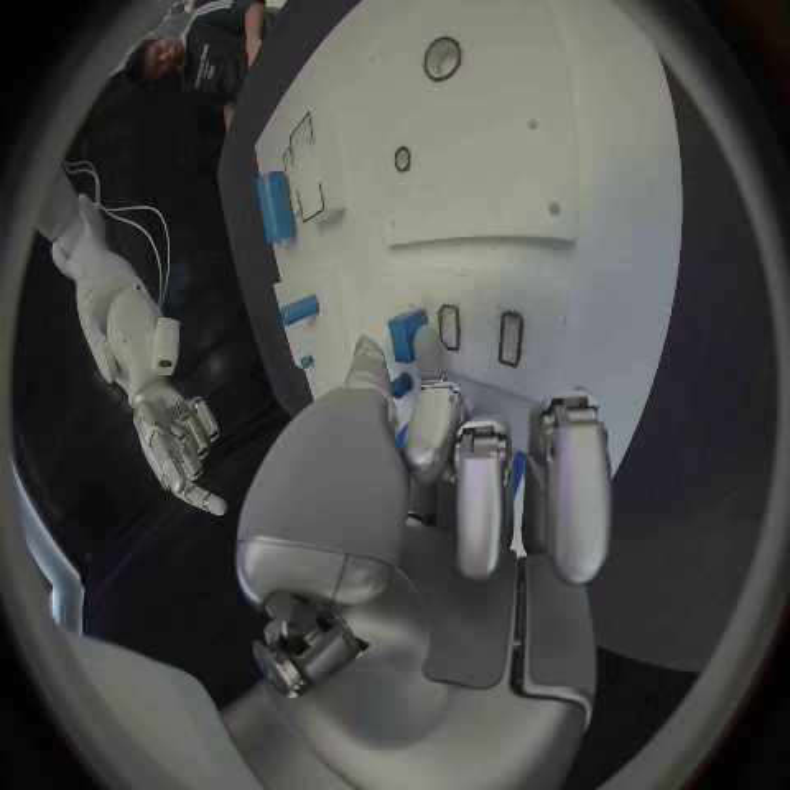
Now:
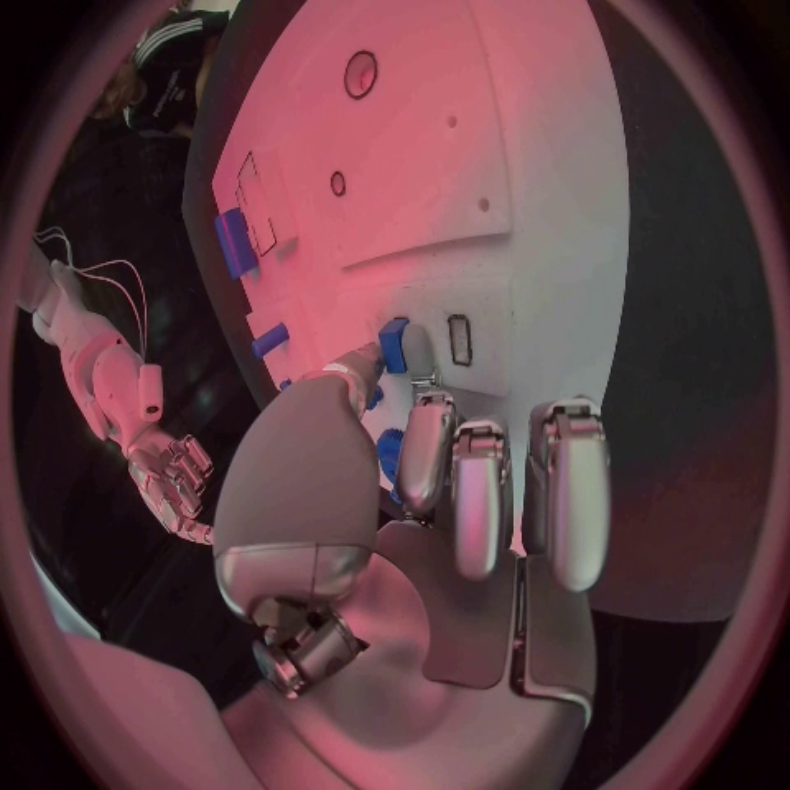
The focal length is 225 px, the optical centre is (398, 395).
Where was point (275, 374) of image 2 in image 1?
[296, 348]
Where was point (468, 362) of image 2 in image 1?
[514, 363]
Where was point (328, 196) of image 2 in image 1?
[389, 170]
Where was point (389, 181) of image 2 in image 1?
[459, 166]
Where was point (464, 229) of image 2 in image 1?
[531, 228]
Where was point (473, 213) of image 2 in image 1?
[543, 214]
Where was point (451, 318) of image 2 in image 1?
[505, 315]
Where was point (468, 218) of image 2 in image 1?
[537, 218]
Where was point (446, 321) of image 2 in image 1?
[499, 317]
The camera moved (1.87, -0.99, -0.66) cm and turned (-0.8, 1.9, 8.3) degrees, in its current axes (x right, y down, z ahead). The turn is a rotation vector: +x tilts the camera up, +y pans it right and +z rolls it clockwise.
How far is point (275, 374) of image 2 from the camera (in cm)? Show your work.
In image 1: (296, 348)
Lens distortion: too large to triangulate
Depth by eye ≈ 30.2 cm
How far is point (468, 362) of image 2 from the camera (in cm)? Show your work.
In image 1: (514, 363)
Lens distortion: too large to triangulate
Depth by eye ≈ 12.3 cm
